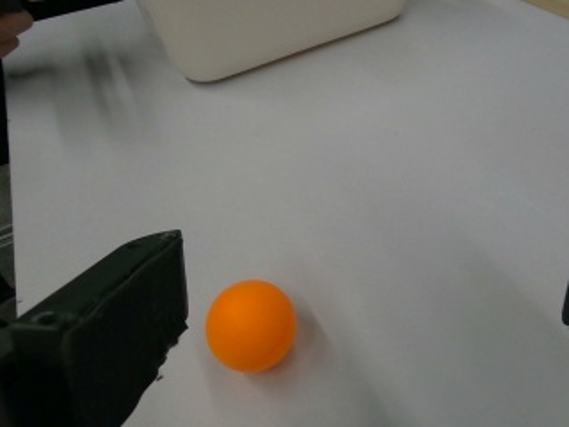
how wide would u say the orange ball is
Around 0.038 m.

Please tell me the depth of the orange ball as seen from the camera.
Around 0.161 m.

